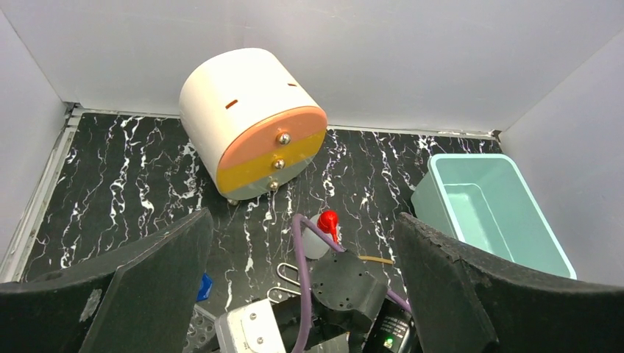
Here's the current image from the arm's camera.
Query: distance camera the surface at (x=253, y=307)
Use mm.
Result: About 271 millimetres.
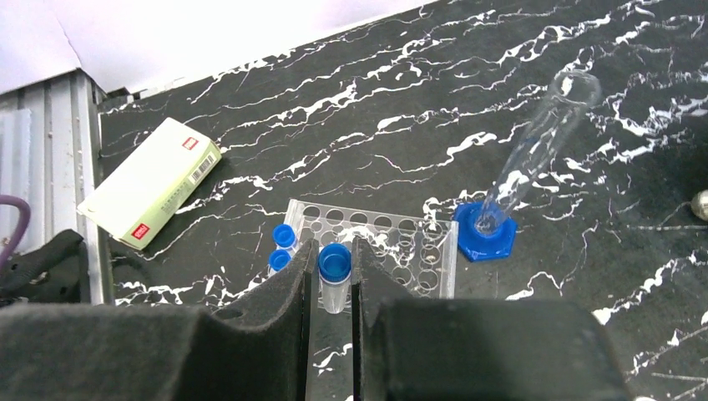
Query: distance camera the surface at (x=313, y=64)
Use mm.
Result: About 408 millimetres.
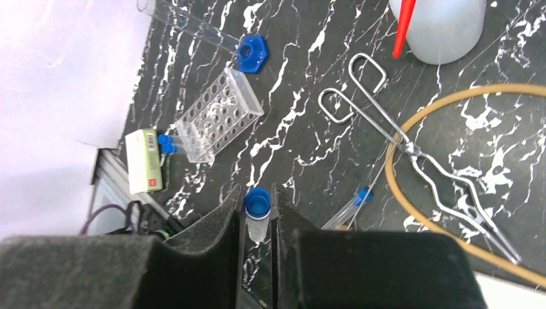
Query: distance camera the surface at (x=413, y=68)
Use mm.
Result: About 278 millimetres.
